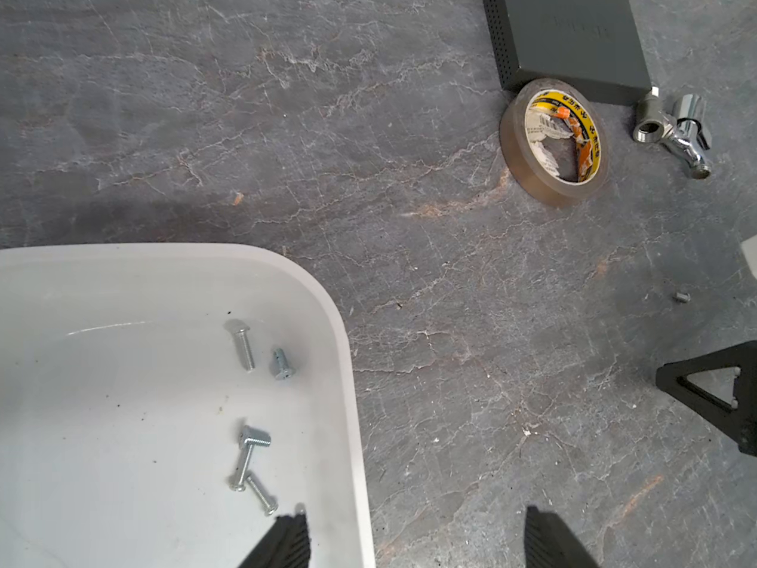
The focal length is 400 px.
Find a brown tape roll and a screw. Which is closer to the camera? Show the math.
Brown tape roll: at (546, 94), depth: about 33.2 cm
Screw: at (252, 482), depth: about 21.0 cm
Comparison: 21.0 < 33.2
Answer: screw
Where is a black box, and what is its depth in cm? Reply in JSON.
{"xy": [562, 27], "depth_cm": 34.5}
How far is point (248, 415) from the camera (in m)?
0.218
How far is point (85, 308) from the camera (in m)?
0.183
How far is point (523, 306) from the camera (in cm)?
30.4
